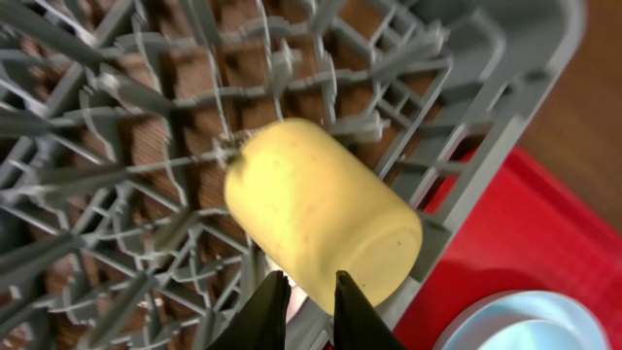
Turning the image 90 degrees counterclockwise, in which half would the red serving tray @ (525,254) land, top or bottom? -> top
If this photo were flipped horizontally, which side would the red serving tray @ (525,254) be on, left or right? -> left
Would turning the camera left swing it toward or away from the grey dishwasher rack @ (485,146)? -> away from
